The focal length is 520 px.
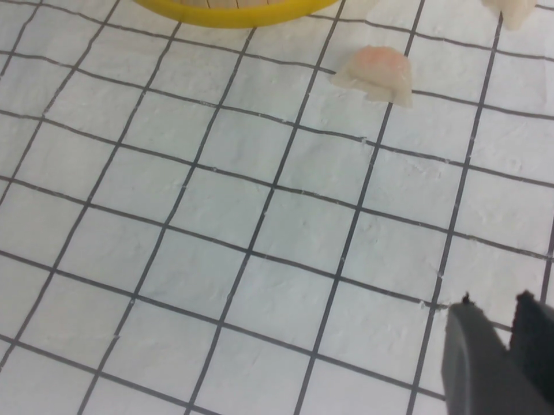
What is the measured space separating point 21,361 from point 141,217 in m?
0.092

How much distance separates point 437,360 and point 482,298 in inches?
1.50

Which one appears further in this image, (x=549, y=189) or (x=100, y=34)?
(x=100, y=34)

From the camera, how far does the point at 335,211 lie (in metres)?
0.278

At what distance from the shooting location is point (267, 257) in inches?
10.65

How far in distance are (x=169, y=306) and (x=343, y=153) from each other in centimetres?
12.5

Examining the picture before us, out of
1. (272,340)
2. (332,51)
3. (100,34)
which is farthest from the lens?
(100,34)

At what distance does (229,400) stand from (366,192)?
0.414 feet

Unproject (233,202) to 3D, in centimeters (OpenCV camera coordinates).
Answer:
(-2.4, -0.3, 28.6)

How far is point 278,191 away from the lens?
287 millimetres

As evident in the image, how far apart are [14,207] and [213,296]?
0.423 feet

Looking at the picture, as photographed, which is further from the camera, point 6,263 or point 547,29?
point 547,29

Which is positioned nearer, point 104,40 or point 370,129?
point 370,129

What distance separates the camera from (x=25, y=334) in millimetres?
268

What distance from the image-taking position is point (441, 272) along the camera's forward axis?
0.257 meters

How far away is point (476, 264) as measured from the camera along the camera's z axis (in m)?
0.257

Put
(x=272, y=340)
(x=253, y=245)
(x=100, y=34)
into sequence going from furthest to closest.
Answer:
(x=100, y=34) > (x=253, y=245) > (x=272, y=340)

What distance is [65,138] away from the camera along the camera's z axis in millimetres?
316

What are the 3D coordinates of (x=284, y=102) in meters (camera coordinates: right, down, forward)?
(0.004, -0.062, 0.311)

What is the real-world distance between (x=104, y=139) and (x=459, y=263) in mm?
211

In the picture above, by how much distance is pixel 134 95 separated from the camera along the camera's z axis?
324 mm

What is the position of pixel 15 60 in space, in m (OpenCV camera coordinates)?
(-0.169, -0.095, 0.347)

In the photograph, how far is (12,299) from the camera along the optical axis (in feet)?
0.907
